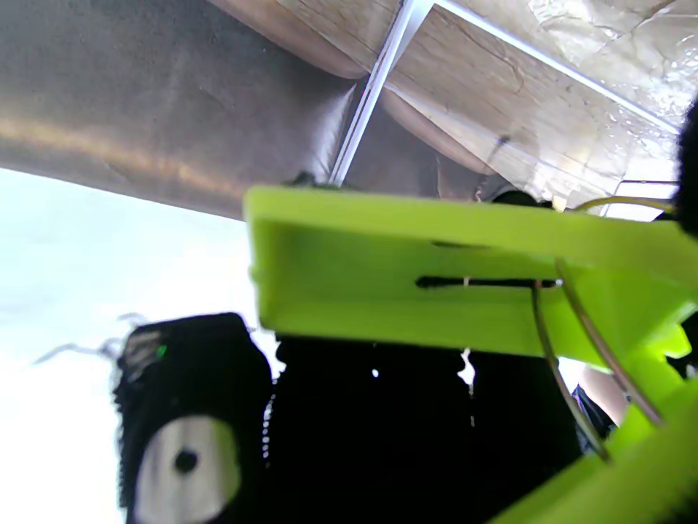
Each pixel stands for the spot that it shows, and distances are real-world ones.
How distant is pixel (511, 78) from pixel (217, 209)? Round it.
around 0.30 m
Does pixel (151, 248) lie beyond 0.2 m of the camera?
yes
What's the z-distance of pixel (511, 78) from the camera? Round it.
around 0.29 m
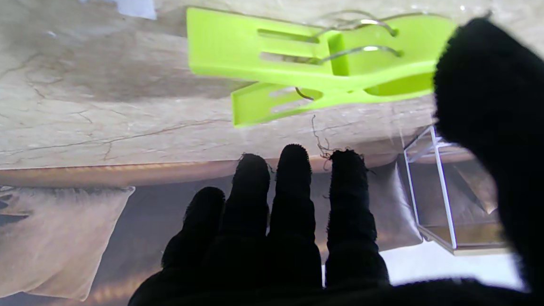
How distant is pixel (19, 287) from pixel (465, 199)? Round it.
around 1.02 m
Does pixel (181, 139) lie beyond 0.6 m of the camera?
no
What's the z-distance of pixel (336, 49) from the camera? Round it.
around 0.13 m
